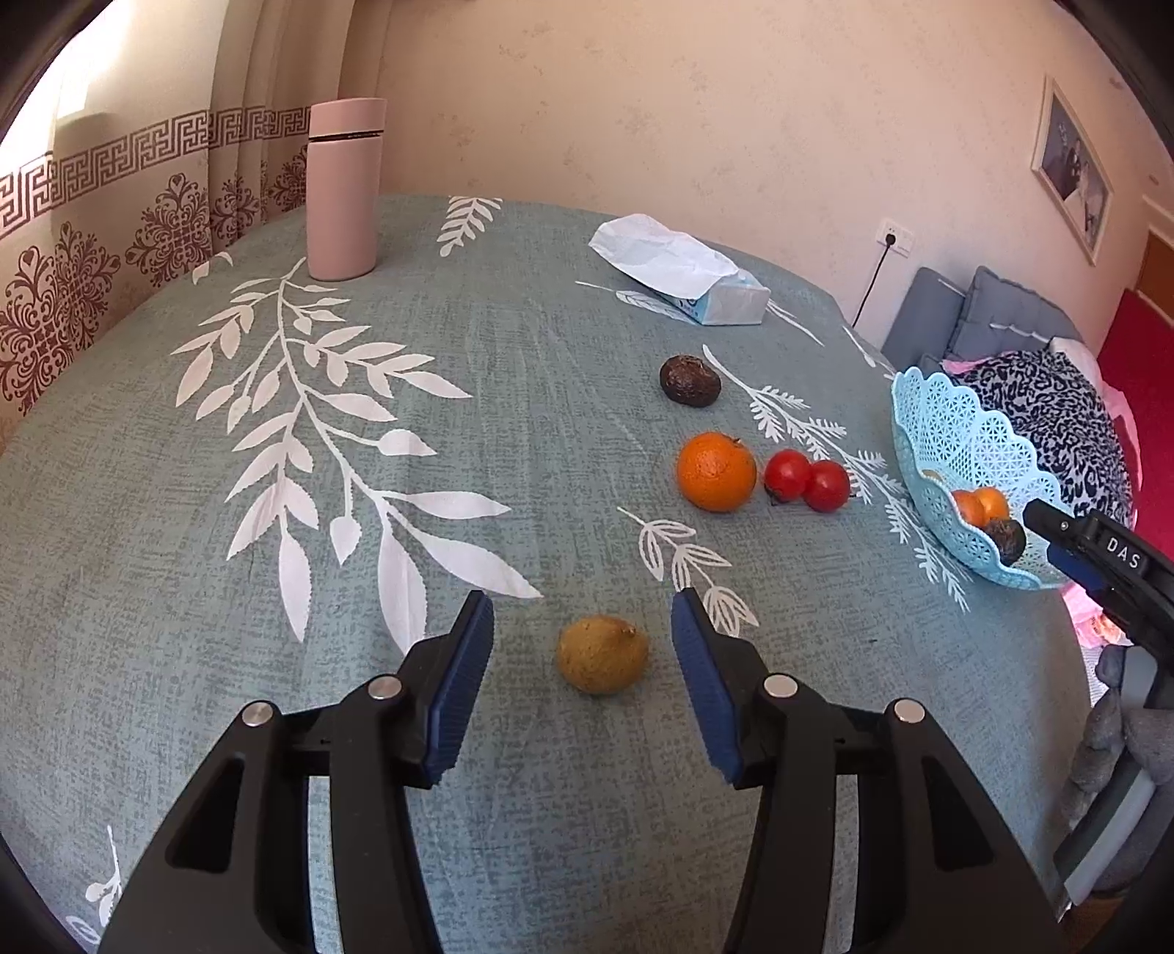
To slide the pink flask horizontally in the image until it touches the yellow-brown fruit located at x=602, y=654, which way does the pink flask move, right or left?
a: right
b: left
a
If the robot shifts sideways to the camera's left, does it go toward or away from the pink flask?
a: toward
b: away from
a
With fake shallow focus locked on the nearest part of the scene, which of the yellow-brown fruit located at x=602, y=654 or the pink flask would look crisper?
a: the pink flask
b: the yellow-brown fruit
b
